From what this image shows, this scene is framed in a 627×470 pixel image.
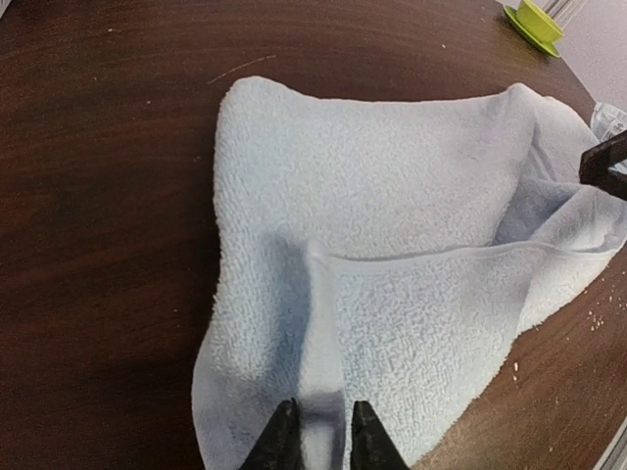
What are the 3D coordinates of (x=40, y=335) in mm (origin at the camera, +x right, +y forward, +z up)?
(-113, 96, -37)

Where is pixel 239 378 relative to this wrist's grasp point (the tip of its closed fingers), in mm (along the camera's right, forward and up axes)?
(-29, 11, 7)

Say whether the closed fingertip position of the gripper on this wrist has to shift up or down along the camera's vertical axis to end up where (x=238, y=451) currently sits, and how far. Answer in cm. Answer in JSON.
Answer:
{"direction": "down", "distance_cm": 2.0}

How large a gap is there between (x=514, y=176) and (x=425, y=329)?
5.63 inches

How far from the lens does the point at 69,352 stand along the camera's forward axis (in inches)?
3.89

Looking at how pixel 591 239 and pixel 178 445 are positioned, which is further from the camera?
pixel 591 239

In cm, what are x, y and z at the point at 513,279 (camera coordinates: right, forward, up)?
(9.6, 14.6, -1.7)

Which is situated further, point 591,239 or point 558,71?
point 558,71

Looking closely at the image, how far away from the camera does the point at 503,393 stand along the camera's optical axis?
0.502 feet

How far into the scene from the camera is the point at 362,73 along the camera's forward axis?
21.6cm

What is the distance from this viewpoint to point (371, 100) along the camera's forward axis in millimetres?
206

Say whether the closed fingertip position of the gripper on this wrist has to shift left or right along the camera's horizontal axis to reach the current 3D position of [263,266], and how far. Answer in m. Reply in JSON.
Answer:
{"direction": "left", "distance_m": 0.022}

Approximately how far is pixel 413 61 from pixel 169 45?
19.8cm

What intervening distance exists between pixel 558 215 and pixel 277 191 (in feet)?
0.677

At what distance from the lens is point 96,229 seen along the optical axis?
120 mm

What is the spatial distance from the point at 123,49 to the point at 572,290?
34.7 cm

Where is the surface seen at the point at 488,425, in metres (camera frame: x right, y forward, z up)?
(0.089, 0.143, -0.097)

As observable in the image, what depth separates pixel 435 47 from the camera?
0.279 metres

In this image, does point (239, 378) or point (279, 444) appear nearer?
point (279, 444)

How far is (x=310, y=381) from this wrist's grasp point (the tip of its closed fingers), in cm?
1.3

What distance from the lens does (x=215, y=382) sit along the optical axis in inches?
4.09

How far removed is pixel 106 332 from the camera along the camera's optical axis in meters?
0.108

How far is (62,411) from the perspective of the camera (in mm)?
89

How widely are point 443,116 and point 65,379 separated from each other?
0.882ft

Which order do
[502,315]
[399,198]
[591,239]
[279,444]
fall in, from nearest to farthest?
[279,444]
[502,315]
[399,198]
[591,239]

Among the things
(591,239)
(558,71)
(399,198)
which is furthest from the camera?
(558,71)

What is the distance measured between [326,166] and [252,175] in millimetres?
44
